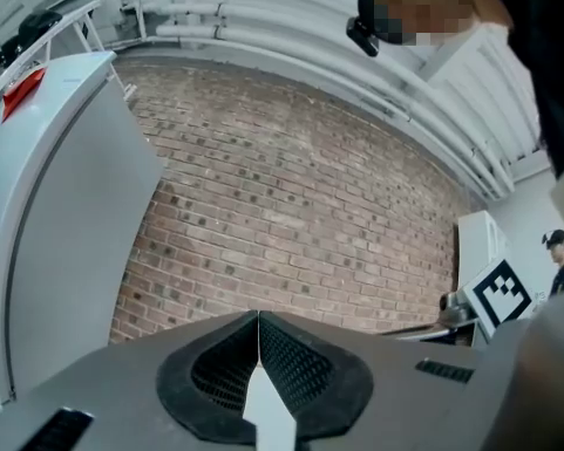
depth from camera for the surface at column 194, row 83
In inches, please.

34.7 inches

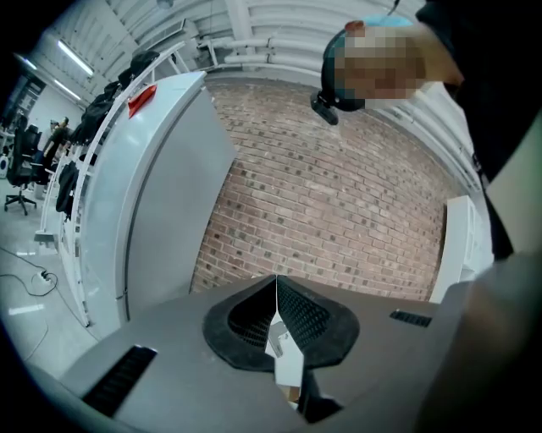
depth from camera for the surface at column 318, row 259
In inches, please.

29.9 inches

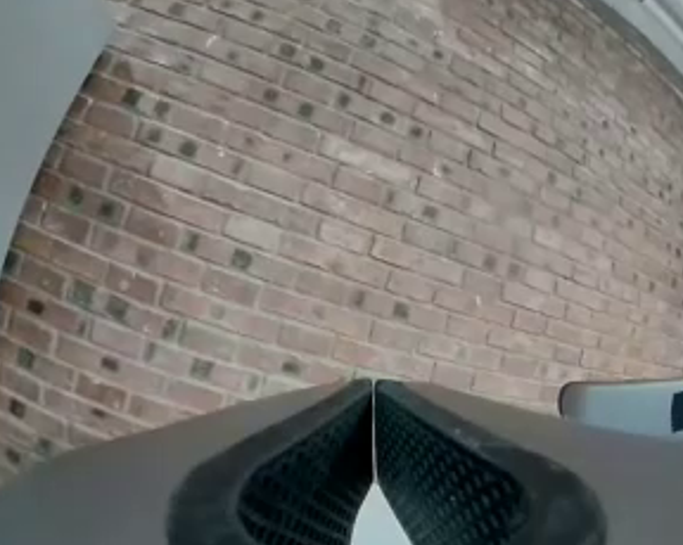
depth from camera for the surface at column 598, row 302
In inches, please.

36.8 inches

